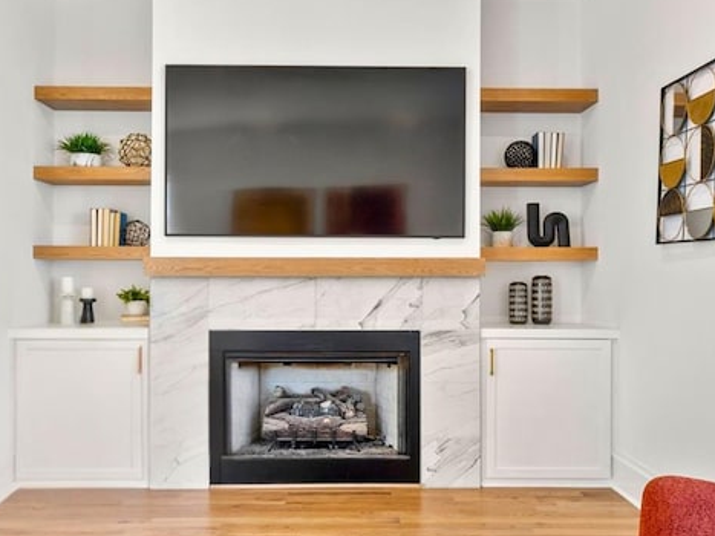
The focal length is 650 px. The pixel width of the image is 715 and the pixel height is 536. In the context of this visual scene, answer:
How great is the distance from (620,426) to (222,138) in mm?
2515

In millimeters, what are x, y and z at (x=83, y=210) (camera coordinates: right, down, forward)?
(-1638, -343, 3818)

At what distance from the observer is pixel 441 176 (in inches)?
133

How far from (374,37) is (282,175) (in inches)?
34.0

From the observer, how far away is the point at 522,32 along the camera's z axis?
399 cm

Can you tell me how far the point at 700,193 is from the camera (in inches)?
105

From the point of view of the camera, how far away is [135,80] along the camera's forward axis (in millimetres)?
3855

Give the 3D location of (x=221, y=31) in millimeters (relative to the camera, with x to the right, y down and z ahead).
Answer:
(-705, -1221, 3350)

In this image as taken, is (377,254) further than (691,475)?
Yes

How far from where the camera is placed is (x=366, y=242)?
3.37 meters

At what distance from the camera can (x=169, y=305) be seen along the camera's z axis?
10.9 ft

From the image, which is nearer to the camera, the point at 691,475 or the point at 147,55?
the point at 691,475

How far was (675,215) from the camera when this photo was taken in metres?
2.85

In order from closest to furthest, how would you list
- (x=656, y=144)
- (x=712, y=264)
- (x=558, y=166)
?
(x=712, y=264)
(x=656, y=144)
(x=558, y=166)

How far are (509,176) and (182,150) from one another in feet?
5.85

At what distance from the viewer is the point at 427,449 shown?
3.37 metres

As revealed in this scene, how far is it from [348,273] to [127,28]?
2048 mm

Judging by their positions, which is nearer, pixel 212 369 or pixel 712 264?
pixel 712 264

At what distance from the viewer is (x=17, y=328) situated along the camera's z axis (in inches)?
129

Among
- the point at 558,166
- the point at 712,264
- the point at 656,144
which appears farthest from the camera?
the point at 558,166

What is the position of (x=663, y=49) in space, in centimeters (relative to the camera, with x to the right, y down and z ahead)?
(138, -98, 302)

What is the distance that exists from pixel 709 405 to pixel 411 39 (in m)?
2.20

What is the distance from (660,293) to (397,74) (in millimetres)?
1649
